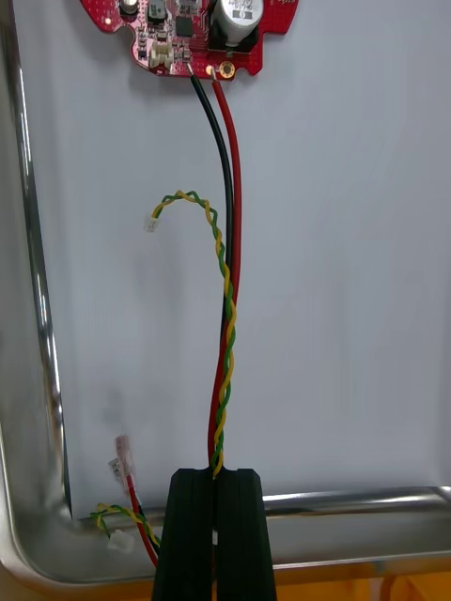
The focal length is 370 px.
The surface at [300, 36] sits 0.15 m from the camera.
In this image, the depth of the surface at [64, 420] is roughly 0.17 m.
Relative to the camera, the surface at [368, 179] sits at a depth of 0.16 m.
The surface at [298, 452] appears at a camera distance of 0.19 m.
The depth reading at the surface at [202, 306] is 0.17 m.
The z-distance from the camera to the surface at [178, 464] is 0.18 m.
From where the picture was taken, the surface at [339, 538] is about 0.18 m away.
